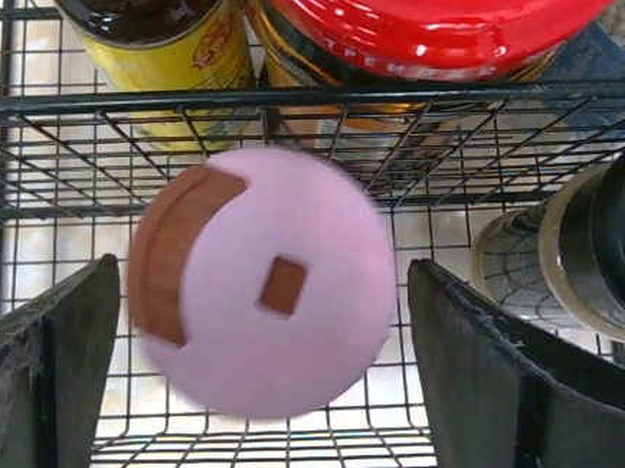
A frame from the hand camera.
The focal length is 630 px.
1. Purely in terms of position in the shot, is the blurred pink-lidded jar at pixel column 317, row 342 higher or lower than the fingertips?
lower
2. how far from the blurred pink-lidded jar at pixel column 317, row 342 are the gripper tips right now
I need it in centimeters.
5.2
